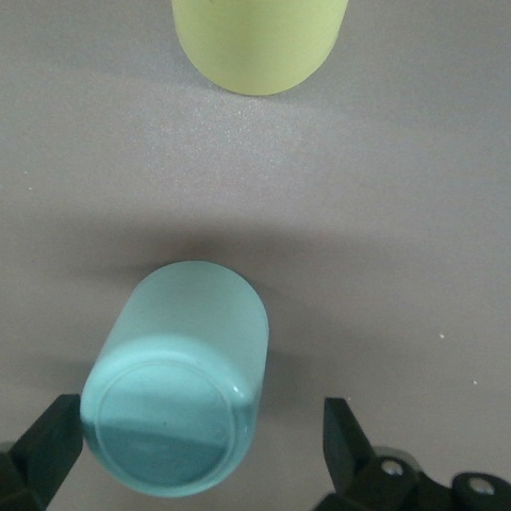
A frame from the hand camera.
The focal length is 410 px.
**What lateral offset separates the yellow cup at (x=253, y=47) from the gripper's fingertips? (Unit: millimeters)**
right 18

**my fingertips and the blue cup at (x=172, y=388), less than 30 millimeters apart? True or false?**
false

